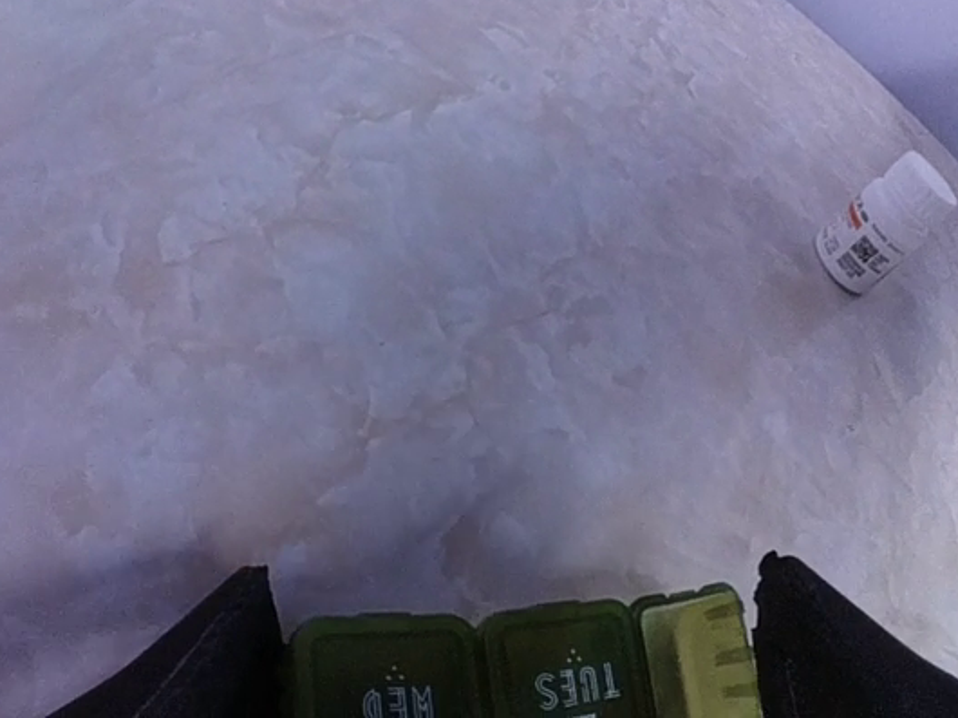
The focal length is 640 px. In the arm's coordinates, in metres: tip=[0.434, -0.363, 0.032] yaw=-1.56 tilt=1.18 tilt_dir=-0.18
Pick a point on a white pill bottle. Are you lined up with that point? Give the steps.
White pill bottle: at (886, 221)
Where the gripper would land if lowered straight down: (518, 600)
Offset right in the picture ≈ 0.155 m
Offset up in the picture ≈ 0.134 m
Picture right, in the arm's axes = (cos(yaw), sin(yaw)) = (cos(-1.56), sin(-1.56)) = (0.011, -1.000)
Picture up, in the arm's axes = (-sin(yaw), cos(yaw)) = (1.000, 0.011)
Move = offset right × picture right + offset up × picture up = 0.155 × (0.011, -1.000) + 0.134 × (1.000, 0.011) = (0.136, -0.154) m
Target = tip + move = (0.434, -0.363) + (0.136, -0.154) = (0.570, -0.517) m
Length of the move = √(0.136² + (-0.154)²) = 0.205 m
Lined up (within 0.02 m)? 0.205 ≥ 0.02, so no
